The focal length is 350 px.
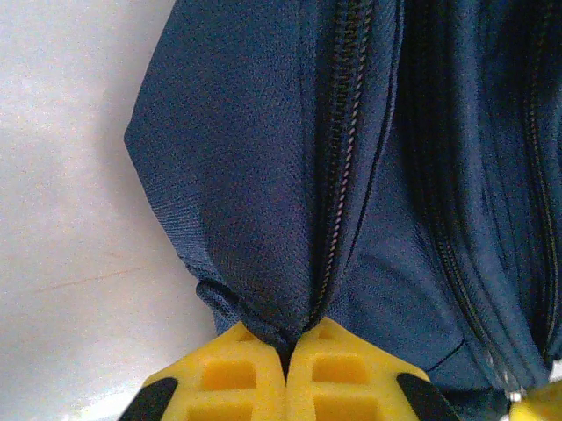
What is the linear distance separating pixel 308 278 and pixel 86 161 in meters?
0.07

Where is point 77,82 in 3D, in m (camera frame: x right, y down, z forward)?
(-0.055, -0.034, 0.092)

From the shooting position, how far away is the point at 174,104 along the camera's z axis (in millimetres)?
82

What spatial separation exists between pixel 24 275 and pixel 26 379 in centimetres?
2.8

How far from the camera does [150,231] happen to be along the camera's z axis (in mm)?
107

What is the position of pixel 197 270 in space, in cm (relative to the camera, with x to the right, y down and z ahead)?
(-2.5, 1.8, 10.2)

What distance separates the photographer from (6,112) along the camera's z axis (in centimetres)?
8.3

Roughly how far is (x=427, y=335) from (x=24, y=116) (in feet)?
0.58

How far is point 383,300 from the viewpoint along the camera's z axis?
0.15 meters

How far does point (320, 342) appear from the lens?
0.08 meters

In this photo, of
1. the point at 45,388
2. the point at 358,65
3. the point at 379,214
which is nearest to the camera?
the point at 358,65

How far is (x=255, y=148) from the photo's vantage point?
2.94 inches

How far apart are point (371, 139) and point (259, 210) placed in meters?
0.03

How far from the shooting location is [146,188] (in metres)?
0.09

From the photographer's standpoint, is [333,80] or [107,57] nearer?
[333,80]

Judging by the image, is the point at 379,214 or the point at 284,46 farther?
the point at 379,214

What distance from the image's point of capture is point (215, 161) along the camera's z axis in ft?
0.26

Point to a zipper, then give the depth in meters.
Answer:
[338, 175], 0.075 meters
